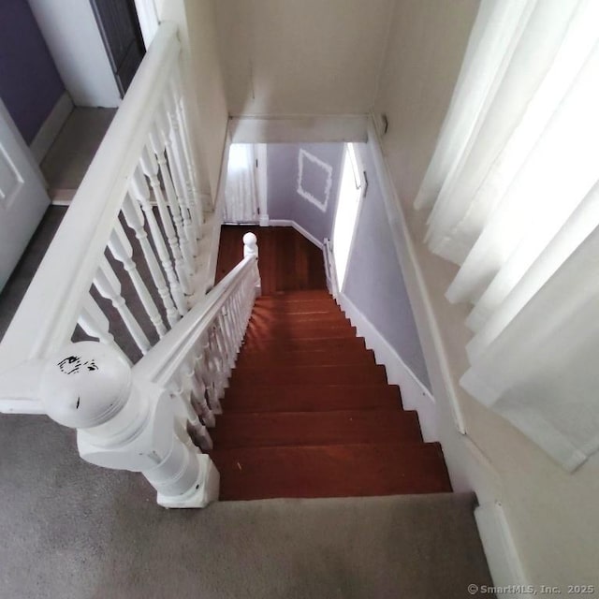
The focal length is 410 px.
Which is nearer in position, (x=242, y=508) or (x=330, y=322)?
(x=242, y=508)

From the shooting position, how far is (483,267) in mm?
995

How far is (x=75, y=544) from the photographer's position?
1.12 metres

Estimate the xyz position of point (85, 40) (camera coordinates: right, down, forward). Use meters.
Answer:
(-1.37, -1.65, 2.63)

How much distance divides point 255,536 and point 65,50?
307cm

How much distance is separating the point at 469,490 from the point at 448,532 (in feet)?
0.49

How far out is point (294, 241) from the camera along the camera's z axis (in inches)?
201

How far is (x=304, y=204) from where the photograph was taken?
15.8 ft

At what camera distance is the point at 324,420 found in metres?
1.70

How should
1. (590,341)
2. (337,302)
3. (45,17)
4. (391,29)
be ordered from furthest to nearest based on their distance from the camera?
(337,302) > (45,17) > (391,29) > (590,341)

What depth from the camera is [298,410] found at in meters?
1.90

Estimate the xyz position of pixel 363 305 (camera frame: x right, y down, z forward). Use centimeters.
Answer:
(47, 4, 303)

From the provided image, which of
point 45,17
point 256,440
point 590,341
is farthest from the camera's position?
point 45,17

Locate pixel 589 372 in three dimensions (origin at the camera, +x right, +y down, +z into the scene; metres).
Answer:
(0.50, 0.13, 0.71)

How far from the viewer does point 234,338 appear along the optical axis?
7.72ft

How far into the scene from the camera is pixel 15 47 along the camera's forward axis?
7.68 ft

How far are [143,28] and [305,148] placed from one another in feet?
9.34

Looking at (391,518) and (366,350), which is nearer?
(391,518)

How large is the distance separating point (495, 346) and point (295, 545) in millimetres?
748

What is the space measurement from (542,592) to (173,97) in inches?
68.0

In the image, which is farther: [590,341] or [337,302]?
[337,302]

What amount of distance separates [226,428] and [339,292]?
261cm

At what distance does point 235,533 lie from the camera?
111cm
